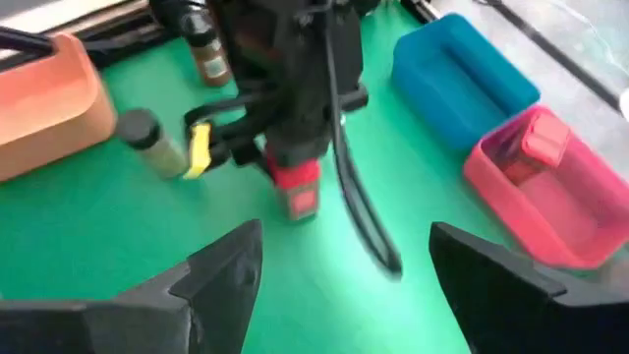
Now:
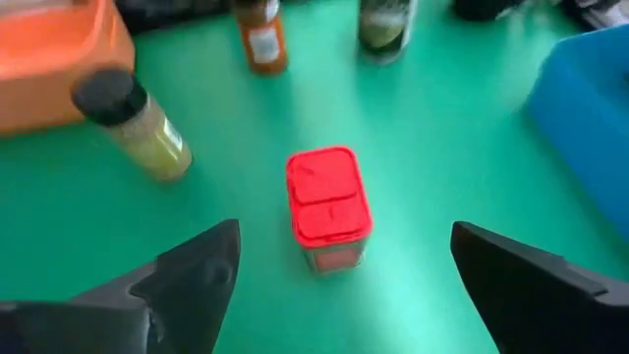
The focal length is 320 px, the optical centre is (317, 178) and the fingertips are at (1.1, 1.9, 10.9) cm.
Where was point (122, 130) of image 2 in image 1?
[150, 149]
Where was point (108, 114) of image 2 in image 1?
[145, 142]
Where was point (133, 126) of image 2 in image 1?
[155, 146]
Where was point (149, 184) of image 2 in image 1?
[162, 182]
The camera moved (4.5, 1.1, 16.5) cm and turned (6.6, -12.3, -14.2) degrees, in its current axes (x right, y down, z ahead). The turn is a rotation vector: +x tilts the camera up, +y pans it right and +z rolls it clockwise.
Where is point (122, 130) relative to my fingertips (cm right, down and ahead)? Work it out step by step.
In image 1: (150, 149)
Lens distortion: small
Corrected for the turn = (150, 149) rotated by (-6.6, 12.3, 14.2) degrees = (237, 158)
Shift in x = 237 - 122 = 115 px
Pixels from centre = 237 - 317 = -80 px
Depth = (focal length * move right - pixels from centre * move ahead) / shift = (320 * 4.5 - (-80) * 16.5) / 115 = (1440 - (-1320)) / 115 = 2760 / 115 = 24.0 cm
Right of the camera ≈ -14.8 cm
Down from the camera ≈ -3.7 cm
Offset = (right, down, depth) - fingertips = (-14.8, -3.7, 24.0) - (1.1, 1.9, 10.9) = (-15.9, -5.6, 13.1) cm
Between the fingers? no
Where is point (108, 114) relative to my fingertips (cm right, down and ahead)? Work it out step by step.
In image 1: (145, 142)
Lens distortion: small
Corrected for the turn = (145, 142) rotated by (-6.6, 12.3, 14.2) degrees = (234, 151)
Shift in x = 234 - 108 = 126 px
Pixels from centre = 234 - 317 = -83 px
Depth = (focal length * move right - pixels from centre * move ahead) / shift = (320 * 4.5 - (-83) * 16.5) / 126 = (1440 - (-1369.5)) / 126 = 2809.5 / 126 = 22.3 cm
Right of the camera ≈ -14.8 cm
Down from the camera ≈ -4.5 cm
Offset = (right, down, depth) - fingertips = (-14.8, -4.5, 22.3) - (1.1, 1.9, 10.9) = (-15.9, -6.4, 11.4) cm
Between the fingers? no
